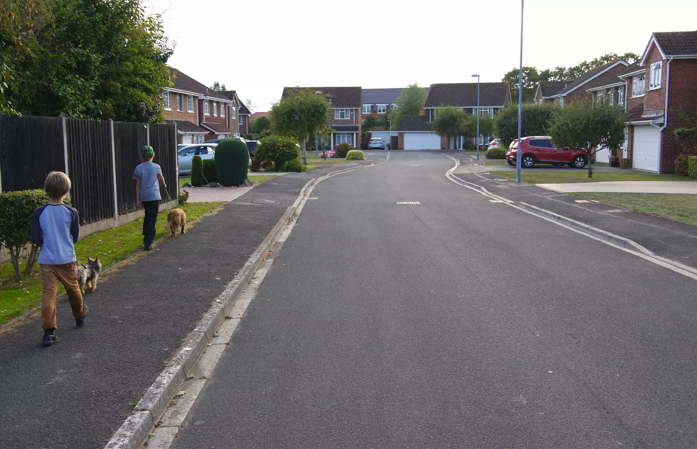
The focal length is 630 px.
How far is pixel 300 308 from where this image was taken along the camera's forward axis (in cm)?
765

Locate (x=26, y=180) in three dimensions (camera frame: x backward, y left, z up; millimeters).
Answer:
(-10203, 5188, 716)

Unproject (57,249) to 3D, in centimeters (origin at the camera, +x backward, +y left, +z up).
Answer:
(-605, 278, -24)

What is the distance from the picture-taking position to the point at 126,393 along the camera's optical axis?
477 centimetres

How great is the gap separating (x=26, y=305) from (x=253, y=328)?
8.67ft

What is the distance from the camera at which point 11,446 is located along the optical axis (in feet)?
13.0

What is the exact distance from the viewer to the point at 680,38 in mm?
31984

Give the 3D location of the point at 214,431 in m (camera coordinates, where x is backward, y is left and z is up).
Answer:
(-4.41, 0.93, -1.44)

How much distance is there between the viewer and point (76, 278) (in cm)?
625

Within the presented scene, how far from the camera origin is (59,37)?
14.0 meters

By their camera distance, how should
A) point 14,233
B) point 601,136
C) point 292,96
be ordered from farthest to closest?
point 292,96, point 601,136, point 14,233

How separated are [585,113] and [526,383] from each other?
2366 centimetres

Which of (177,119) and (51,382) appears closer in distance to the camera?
(51,382)

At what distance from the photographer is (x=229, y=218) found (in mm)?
14906

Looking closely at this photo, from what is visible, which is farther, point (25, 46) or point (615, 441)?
point (25, 46)

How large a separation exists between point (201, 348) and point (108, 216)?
780 cm

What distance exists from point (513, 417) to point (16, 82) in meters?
11.0

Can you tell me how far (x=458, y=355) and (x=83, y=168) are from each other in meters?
8.83

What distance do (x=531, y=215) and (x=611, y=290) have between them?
27.5 ft

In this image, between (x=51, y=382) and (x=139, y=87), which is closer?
(x=51, y=382)

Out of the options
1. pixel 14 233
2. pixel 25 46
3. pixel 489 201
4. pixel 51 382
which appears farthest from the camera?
pixel 489 201

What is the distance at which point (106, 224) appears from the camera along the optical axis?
12883 mm

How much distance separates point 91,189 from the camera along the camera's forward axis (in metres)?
12.2
